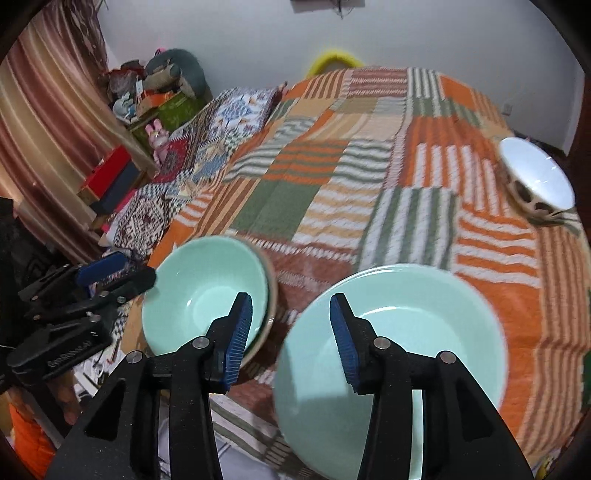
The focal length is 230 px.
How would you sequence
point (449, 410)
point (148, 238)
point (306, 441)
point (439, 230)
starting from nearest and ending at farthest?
point (449, 410) < point (306, 441) < point (439, 230) < point (148, 238)

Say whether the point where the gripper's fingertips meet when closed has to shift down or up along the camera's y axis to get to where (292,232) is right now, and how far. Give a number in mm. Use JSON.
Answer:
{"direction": "up", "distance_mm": 52}

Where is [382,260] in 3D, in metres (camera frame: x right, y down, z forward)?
(0.090, 0.015, 0.207)

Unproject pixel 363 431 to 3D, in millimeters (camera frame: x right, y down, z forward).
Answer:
(58, 144, 126)

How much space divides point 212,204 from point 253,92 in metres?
0.528

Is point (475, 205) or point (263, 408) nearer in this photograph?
point (263, 408)

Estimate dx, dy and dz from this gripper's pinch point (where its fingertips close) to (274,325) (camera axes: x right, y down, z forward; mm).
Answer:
(-16, 44, 92)

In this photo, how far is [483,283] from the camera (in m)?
0.158

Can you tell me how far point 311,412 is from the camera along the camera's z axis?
0.146 meters

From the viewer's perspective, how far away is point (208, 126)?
684 mm

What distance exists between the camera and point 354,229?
0.795 ft

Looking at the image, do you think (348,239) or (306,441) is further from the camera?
(348,239)

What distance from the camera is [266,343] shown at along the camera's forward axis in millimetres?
212

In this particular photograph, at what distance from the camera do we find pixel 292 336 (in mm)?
181

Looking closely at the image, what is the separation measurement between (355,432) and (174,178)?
86.0 centimetres

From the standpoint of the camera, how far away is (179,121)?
4.011 ft

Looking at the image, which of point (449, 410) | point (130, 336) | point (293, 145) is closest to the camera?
point (449, 410)

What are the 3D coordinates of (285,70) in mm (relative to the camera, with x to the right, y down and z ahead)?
(-24, -1137, 1167)

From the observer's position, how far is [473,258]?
177 mm

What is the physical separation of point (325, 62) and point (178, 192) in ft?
3.898

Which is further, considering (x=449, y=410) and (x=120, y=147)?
(x=120, y=147)

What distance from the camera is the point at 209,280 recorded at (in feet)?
0.799

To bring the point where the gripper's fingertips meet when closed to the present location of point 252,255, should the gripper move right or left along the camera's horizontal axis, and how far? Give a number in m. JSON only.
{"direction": "left", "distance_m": 0.035}

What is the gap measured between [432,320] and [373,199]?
6.21 inches

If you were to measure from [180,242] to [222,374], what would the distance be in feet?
1.234

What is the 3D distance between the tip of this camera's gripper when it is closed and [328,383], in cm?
8.8

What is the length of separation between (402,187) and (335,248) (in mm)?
116
